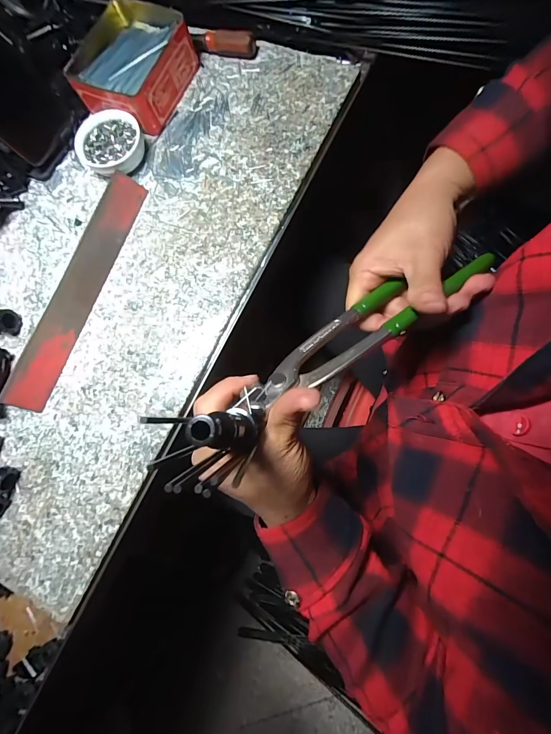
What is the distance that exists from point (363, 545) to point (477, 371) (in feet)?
0.497

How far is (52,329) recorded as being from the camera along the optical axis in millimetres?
354

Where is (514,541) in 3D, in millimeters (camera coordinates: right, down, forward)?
(121, 88, 172)

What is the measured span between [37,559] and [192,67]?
557 mm

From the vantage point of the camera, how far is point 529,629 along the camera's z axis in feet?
0.476

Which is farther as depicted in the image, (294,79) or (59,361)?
(294,79)

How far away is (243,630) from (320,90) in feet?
4.053

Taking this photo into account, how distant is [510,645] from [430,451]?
112 millimetres

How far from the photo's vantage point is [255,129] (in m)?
0.392

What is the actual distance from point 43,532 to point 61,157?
405 millimetres

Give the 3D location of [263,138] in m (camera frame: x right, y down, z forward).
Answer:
(-0.013, -0.259, 0.388)

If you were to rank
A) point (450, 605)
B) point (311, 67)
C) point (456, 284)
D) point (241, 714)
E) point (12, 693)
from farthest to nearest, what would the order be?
point (241, 714) > point (311, 67) > point (12, 693) > point (456, 284) > point (450, 605)

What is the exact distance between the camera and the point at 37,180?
16.25 inches

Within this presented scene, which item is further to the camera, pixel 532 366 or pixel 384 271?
pixel 384 271

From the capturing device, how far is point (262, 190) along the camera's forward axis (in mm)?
373

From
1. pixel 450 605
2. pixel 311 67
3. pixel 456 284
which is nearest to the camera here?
pixel 450 605

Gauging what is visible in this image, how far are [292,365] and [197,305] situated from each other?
6.59 inches

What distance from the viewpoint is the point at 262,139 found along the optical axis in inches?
15.27

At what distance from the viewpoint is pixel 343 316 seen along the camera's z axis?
9.59 inches

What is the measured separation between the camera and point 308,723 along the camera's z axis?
3.133 feet

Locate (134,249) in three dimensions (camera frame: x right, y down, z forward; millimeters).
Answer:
(-151, -128, 378)

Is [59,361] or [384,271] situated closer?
[384,271]

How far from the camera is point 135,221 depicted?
38.7 centimetres
